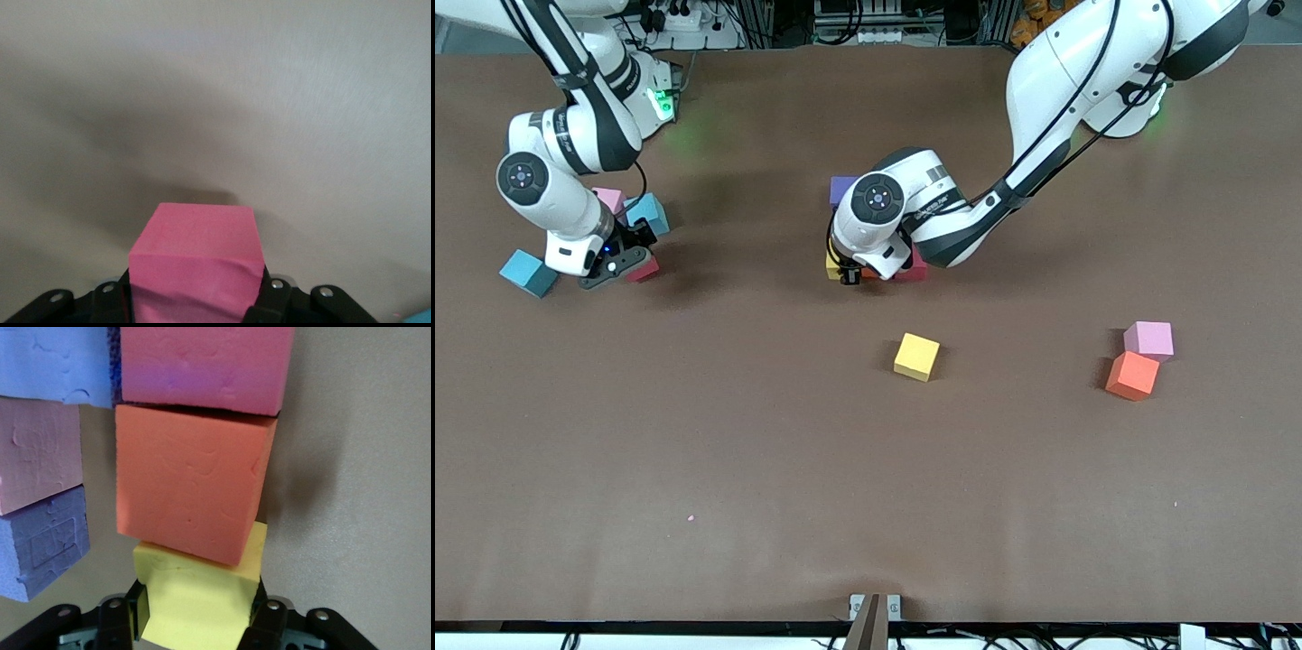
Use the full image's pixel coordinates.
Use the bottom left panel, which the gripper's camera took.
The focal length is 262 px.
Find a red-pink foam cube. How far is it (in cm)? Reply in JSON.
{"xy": [205, 364], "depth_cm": 8.9}
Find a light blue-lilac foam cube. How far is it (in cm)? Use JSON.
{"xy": [54, 361], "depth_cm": 10.4}
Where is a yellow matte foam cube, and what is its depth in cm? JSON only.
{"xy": [198, 596], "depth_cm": 12.4}
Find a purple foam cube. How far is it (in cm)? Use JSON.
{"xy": [40, 542], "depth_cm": 16.3}
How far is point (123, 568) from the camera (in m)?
0.210
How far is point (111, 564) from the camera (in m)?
0.212
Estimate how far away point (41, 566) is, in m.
0.167
